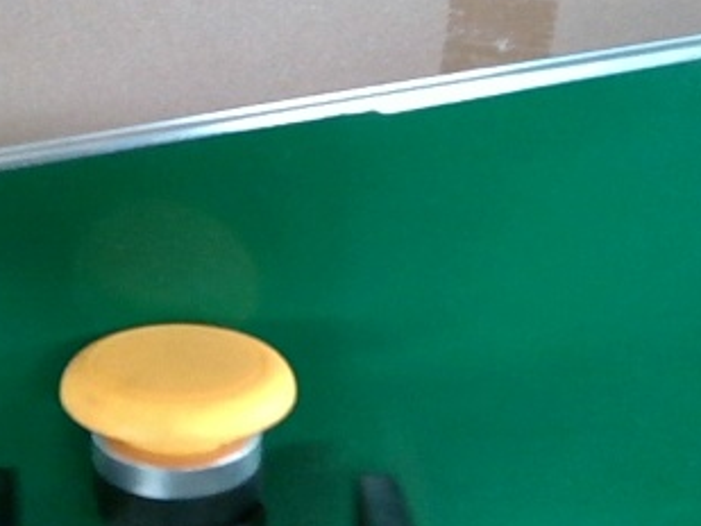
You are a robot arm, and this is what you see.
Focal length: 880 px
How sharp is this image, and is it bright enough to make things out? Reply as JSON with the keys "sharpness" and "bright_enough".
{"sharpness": "somewhat soft", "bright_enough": true}
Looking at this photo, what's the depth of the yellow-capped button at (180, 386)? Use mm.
142 mm from the camera.
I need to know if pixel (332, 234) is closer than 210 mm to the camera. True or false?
true
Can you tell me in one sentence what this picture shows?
A rounded yellow-orange push button with a silvery collar and a dark base stands in front of a flat green surface, which has a silvery edge with a brown, cardboard-like surface beyond it.
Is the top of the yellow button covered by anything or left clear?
The top of the button is clear, with nothing resting on it.
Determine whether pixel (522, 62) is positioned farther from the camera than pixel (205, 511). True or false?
true
